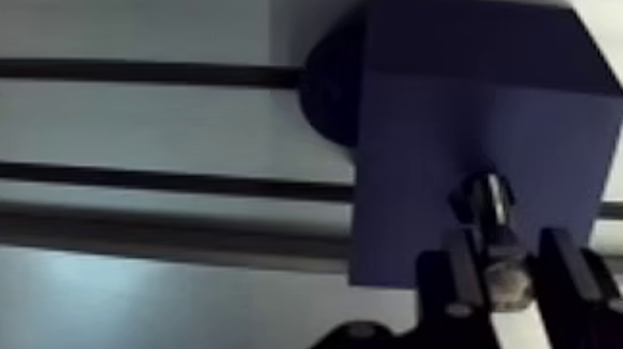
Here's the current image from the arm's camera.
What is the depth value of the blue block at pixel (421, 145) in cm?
20.4 cm
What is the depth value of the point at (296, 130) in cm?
28.6 cm
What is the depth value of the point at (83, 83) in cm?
28.2 cm
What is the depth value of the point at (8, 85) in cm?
28.5 cm
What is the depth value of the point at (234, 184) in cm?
30.7 cm
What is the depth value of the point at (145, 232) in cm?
31.9 cm
